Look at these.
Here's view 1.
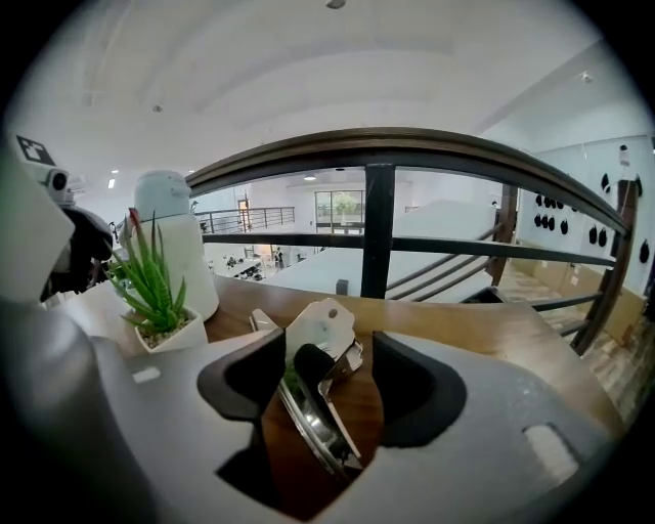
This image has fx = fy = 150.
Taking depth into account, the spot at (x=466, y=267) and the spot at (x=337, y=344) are 83.9 inches apart.
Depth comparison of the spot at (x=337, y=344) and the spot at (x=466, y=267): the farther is the spot at (x=466, y=267).
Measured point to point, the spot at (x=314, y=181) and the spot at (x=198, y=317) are 243.7 inches apart.
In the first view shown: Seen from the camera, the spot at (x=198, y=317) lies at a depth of 4.1 inches.
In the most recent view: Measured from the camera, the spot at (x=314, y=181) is 218.0 inches away.
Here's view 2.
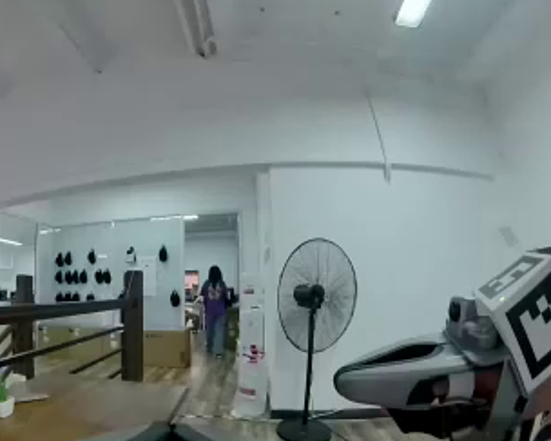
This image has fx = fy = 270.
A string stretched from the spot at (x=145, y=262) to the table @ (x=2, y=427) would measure 155.8 inches.
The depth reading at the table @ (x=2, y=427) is 11.6 inches.
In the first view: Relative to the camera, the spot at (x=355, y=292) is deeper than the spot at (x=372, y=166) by 66.8 inches.
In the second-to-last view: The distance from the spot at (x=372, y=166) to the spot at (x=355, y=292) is 72.0 inches.
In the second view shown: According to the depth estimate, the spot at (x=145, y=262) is 157.1 inches from the camera.
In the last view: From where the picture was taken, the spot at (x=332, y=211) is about 97.9 inches away.
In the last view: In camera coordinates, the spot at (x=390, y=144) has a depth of 105.5 inches.
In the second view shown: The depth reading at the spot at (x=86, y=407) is 20.3 inches.
